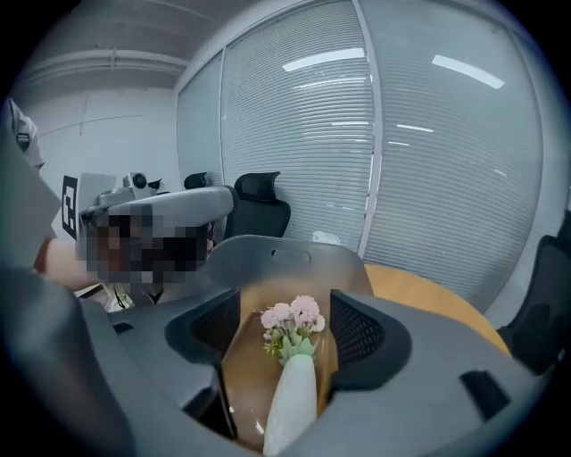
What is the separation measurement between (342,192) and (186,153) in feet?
5.680

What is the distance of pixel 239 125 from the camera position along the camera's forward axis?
79.3 centimetres

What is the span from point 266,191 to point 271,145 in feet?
1.061

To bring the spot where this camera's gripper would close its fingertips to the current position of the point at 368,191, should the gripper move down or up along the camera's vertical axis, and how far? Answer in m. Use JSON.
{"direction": "up", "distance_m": 0.212}

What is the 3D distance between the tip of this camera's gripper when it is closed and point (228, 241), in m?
0.173

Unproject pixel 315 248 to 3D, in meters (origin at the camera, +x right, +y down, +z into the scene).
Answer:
(0.053, 0.043, 0.243)

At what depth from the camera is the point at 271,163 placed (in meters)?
0.778

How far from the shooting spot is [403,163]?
0.448m

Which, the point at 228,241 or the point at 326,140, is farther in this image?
the point at 326,140

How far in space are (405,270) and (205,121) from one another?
187.6cm

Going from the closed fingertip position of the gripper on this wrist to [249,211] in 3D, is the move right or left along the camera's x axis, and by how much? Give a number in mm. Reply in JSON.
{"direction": "left", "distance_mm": 207}

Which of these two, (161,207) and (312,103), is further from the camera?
(312,103)

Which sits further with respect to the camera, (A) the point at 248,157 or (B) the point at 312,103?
(A) the point at 248,157

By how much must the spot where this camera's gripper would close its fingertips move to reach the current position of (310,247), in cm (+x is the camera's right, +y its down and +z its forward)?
(5.0, -1.1, 14.0)

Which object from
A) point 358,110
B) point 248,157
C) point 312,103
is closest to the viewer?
point 358,110

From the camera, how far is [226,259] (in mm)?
243

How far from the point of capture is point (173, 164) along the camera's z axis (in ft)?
4.714

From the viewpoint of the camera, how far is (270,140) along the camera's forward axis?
72.6 cm

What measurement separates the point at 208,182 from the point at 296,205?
0.959m

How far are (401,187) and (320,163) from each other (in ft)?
1.327

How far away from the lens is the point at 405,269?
573mm

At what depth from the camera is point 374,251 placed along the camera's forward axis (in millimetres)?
643

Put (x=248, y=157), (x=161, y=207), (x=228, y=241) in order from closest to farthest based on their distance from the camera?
(x=161, y=207)
(x=228, y=241)
(x=248, y=157)

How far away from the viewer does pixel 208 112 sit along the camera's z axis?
89.7 cm

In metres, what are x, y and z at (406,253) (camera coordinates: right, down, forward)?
(0.617, 0.150, 0.553)

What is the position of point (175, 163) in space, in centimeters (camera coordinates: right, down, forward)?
(-152.8, -84.1, 144.4)

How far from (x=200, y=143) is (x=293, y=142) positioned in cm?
103.5
